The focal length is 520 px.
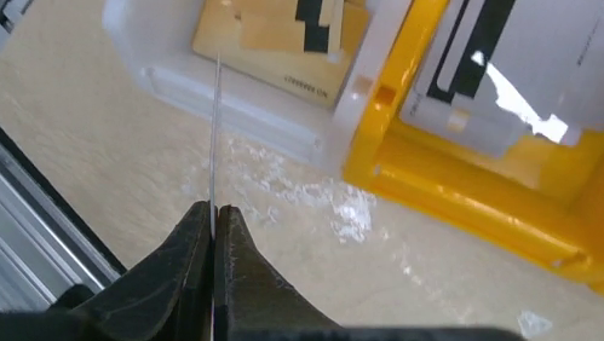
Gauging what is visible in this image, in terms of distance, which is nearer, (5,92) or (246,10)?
(246,10)

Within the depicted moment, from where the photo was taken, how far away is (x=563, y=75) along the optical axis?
9.95 inches

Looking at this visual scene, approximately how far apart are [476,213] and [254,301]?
7.05 inches

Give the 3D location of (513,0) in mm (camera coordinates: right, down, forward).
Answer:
(98, -79, 247)

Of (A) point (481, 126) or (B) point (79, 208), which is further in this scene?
(B) point (79, 208)

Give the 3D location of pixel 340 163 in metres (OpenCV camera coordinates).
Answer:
(0.017, -0.003, 0.238)

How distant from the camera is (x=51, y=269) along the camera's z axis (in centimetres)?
35.9

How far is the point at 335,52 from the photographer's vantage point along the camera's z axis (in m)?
0.270

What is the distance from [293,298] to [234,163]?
0.750 ft

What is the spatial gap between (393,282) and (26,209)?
0.824 feet

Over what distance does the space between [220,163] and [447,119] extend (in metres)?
0.130

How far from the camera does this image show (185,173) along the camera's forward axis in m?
0.318

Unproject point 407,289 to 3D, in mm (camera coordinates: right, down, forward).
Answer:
(59, 67, 310)

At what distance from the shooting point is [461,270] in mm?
299

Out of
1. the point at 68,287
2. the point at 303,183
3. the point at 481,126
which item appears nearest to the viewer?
the point at 481,126

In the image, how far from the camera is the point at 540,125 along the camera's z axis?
0.263 m

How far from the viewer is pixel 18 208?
0.350 meters

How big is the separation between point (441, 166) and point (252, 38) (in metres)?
0.117

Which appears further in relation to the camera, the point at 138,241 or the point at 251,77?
the point at 138,241

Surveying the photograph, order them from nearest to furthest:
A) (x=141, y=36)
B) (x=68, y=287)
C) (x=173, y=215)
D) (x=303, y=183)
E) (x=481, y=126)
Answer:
(x=141, y=36) → (x=481, y=126) → (x=303, y=183) → (x=173, y=215) → (x=68, y=287)

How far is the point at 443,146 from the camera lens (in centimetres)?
27.8

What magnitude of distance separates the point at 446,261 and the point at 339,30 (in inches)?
5.48

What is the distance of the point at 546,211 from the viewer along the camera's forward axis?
259 millimetres
